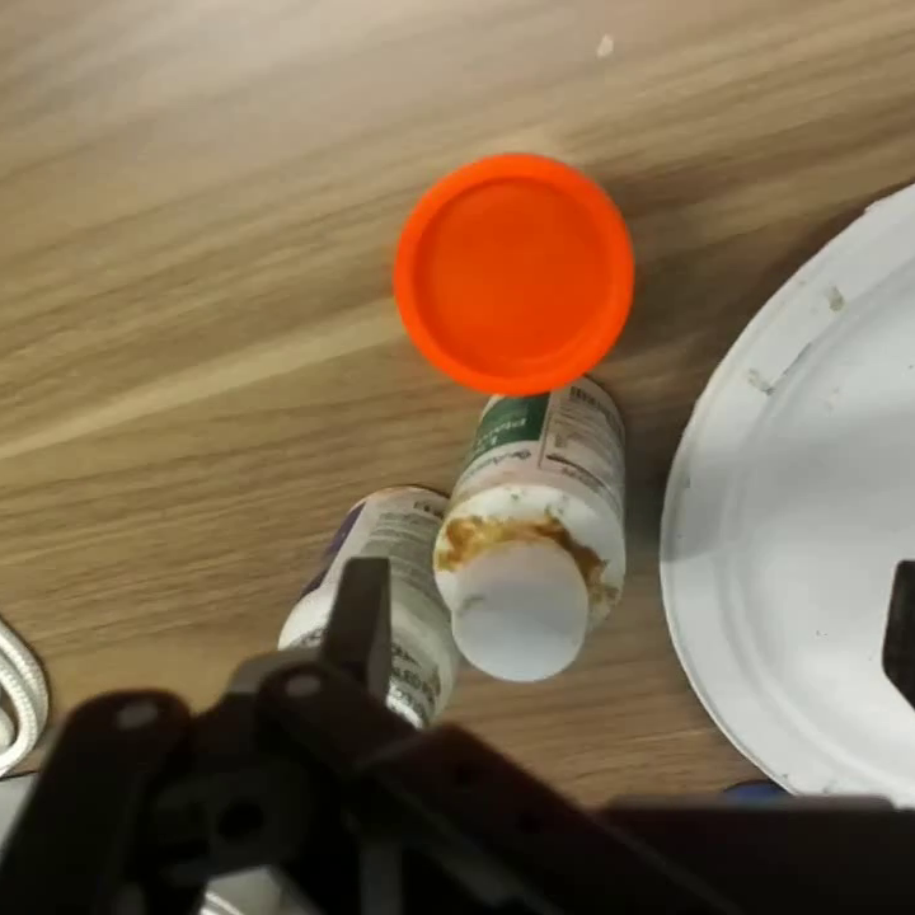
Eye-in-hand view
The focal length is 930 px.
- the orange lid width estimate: 5.0 centimeters
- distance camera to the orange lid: 19.5 centimeters
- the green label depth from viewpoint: 22.3 centimeters
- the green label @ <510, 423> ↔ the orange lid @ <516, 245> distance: 4.6 centimeters
